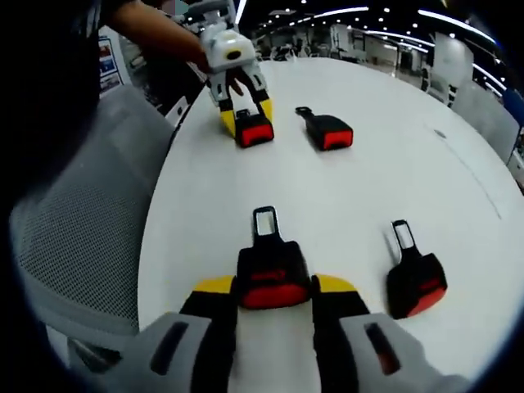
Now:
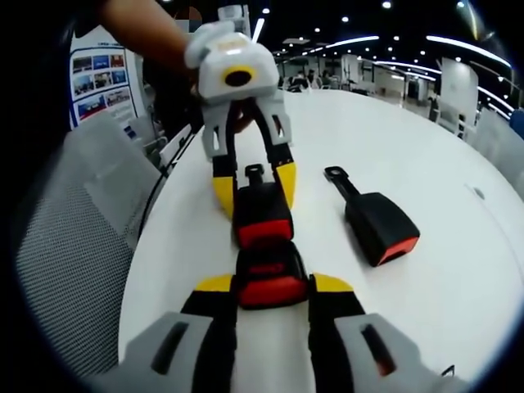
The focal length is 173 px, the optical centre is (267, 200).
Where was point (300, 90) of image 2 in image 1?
[286, 59]
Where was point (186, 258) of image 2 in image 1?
[203, 162]
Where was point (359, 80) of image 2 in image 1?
[350, 49]
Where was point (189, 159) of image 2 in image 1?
[194, 116]
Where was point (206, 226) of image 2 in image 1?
[215, 145]
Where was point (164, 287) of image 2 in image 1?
[188, 180]
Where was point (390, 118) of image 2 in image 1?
[367, 79]
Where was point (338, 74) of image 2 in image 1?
[327, 42]
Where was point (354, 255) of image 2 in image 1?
[311, 148]
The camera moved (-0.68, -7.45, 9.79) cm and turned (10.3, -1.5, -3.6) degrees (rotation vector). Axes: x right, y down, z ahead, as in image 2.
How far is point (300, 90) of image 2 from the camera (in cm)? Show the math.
Match in image 1: (286, 59)
Lens distortion: too large to triangulate
Depth ≈ 113.6 cm
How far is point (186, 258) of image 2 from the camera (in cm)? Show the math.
Match in image 1: (203, 162)
Lens distortion: too large to triangulate
Depth ≈ 14.8 cm
